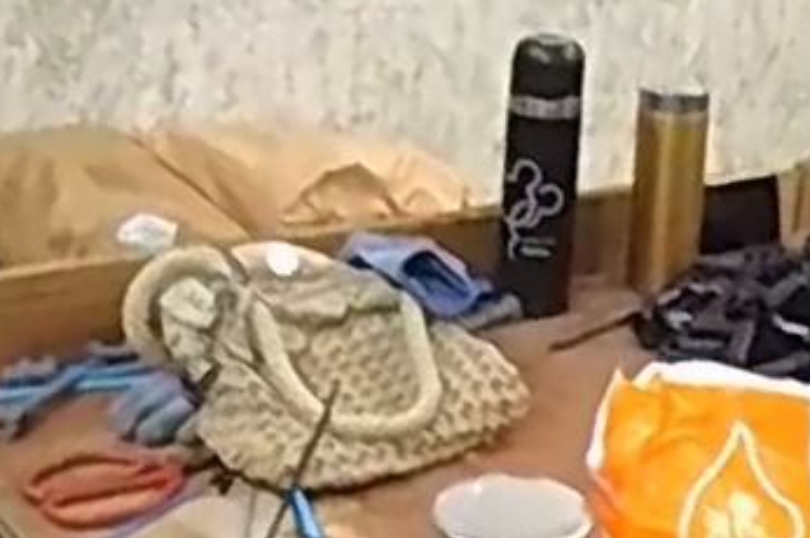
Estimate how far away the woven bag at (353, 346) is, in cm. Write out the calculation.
Edges: (144, 264), (460, 456)
Actual span ≈ 25.9 cm
Span in the image = √((460 − 144)² + (456 − 264)²) = 370 px
Focal length ≈ 1620 px
Depth = focal length × actual span ÷ span in the image = 1620 × 25.9 ÷ 370 = 113.4 cm
